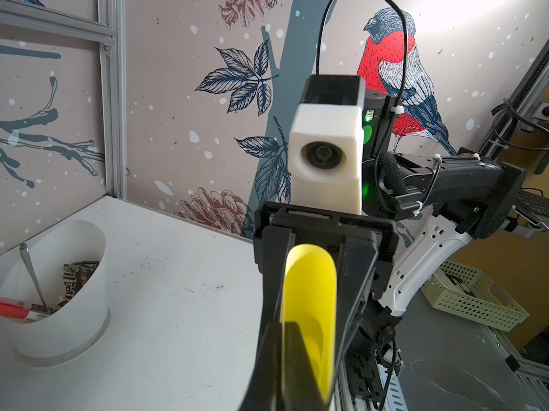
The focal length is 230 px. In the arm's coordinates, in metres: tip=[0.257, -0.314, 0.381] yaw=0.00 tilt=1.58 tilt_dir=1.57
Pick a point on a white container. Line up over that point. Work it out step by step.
White container: pixel (49, 340)
Going straight down, the gripper lands: below the image
Offset right in the image ≈ -0.261 m
Offset up in the image ≈ 0.144 m
Image right, in the arm's axes = (cos(yaw), sin(yaw)) = (cos(0.00), sin(0.00)) = (1.000, 0.000)
Image up, in the arm's axes = (-sin(yaw), cos(yaw)) = (0.000, 1.000)
Move = offset right · image right + offset up · image up = -0.261 · (1.000, 0.000) + 0.144 · (0.000, 1.000) = (-0.261, 0.144) m
Goal = tip + move = (0.257, -0.314) + (-0.261, 0.144) = (-0.004, -0.170) m
Length of the move = √((-0.261)² + 0.144²) = 0.298 m
Already lined up (within 0.02 m)? 0.298 ≥ 0.02, so no
